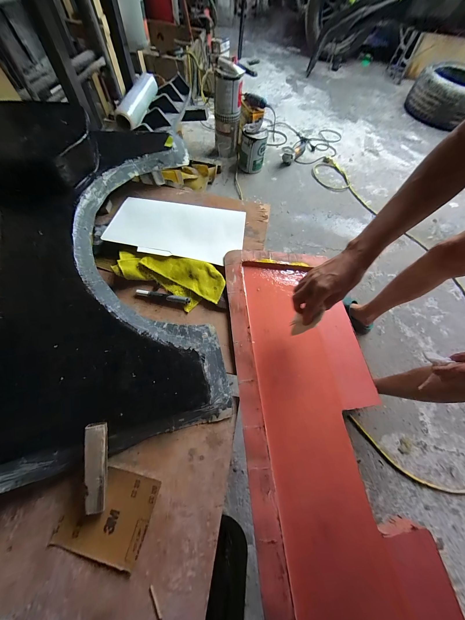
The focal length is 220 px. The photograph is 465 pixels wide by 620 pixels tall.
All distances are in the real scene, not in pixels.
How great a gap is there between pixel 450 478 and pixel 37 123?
1.619 meters

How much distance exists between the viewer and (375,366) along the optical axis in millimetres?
934

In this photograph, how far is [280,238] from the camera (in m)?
1.235

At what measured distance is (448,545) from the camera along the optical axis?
688 mm

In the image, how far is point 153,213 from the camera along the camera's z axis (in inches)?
24.50

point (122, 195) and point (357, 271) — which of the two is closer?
point (357, 271)

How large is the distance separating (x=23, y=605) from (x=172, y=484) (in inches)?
9.67

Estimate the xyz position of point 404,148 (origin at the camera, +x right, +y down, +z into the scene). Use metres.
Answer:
(1.432, -1.338, 1.792)

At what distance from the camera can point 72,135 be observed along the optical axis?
51.9 cm

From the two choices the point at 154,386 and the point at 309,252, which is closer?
the point at 154,386

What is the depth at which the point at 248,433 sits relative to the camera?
40.7 centimetres

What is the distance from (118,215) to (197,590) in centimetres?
81.1

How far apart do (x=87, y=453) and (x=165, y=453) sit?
128 mm

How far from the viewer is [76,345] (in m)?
0.416

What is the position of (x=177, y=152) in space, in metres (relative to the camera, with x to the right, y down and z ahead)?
(-0.178, -0.507, 0.696)

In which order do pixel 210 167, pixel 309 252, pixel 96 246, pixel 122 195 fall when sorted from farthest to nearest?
pixel 210 167, pixel 309 252, pixel 122 195, pixel 96 246

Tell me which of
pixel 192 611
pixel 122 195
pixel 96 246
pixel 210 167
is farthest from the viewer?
pixel 210 167

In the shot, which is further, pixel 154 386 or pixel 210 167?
pixel 210 167

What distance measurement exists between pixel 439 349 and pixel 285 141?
5.828 feet

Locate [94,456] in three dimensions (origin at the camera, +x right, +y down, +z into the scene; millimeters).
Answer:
(-223, 237, 349)

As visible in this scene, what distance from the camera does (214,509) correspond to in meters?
0.372

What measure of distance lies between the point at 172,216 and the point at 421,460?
1203 mm

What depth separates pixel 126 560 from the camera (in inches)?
13.33
